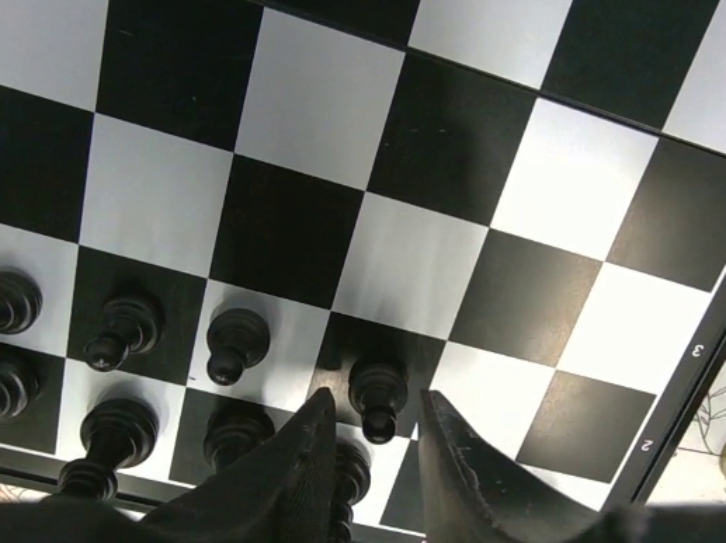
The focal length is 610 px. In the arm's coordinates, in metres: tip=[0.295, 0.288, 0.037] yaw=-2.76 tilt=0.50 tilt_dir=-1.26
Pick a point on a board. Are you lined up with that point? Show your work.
Board: pixel (478, 174)
Going straight down, the gripper lands at: (377, 385)
Offset right in the picture ≈ 0.024 m
Offset up in the picture ≈ 0.053 m
Picture right, in the arm's axes = (cos(yaw), sin(yaw)) = (cos(-2.76), sin(-2.76)) = (-0.928, -0.372)
Picture up, in the arm's axes = (-sin(yaw), cos(yaw)) = (0.372, -0.928)
Move = offset right × picture right + offset up × picture up = 0.024 × (-0.928, -0.372) + 0.053 × (0.372, -0.928) = (-0.003, -0.058) m
New position = tip + move = (0.295, 0.288) + (-0.003, -0.058) = (0.292, 0.230) m
Length of the move = √((-0.003)² + (-0.058)²) = 0.058 m
Lined up (within 0.02 m)? 0.058 ≥ 0.02, so no
